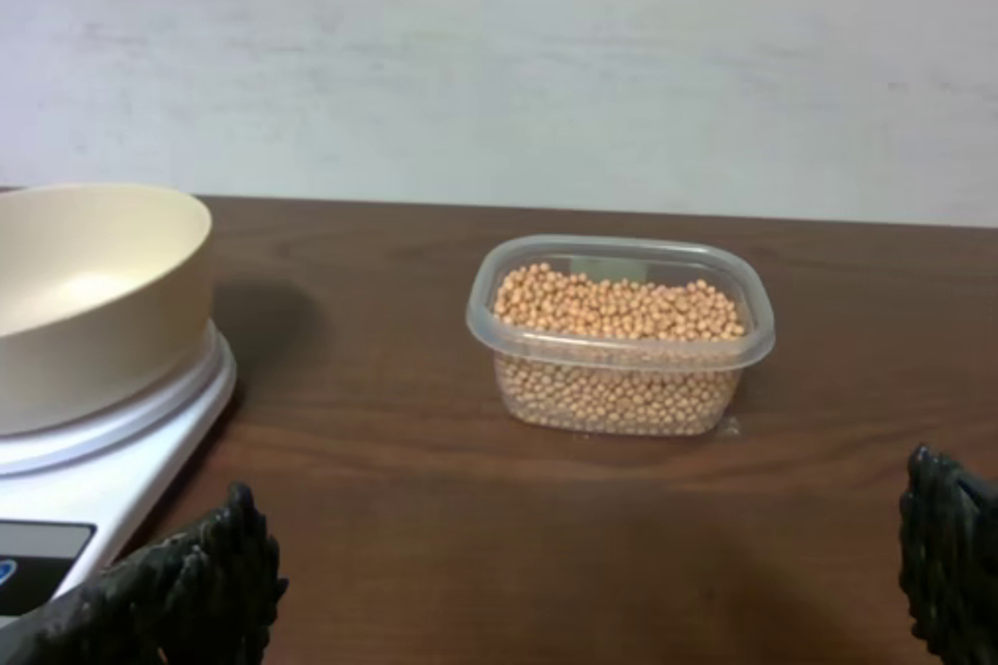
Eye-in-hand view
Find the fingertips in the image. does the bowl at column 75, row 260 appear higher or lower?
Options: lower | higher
higher
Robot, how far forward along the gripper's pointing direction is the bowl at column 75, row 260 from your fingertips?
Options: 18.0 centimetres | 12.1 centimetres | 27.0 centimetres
27.0 centimetres
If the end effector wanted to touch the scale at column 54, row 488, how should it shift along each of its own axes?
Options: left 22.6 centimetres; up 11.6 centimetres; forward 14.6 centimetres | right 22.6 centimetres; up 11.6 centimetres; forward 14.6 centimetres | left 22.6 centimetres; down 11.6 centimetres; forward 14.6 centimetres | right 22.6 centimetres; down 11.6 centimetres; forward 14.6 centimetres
left 22.6 centimetres; down 11.6 centimetres; forward 14.6 centimetres
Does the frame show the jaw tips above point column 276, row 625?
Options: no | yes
yes
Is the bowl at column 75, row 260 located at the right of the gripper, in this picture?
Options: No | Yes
No
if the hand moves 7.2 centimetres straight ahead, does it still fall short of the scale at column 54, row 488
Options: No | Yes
Yes
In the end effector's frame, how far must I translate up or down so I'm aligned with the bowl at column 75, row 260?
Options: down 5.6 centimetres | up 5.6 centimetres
down 5.6 centimetres
